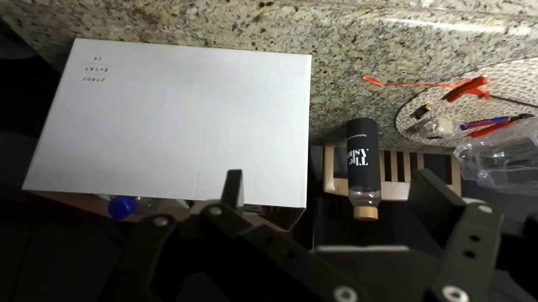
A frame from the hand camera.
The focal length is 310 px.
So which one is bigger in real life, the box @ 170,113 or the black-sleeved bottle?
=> box
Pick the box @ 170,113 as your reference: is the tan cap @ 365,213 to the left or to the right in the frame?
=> right
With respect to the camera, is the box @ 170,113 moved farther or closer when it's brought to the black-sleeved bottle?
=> farther
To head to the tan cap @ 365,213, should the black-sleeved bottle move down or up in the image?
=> down
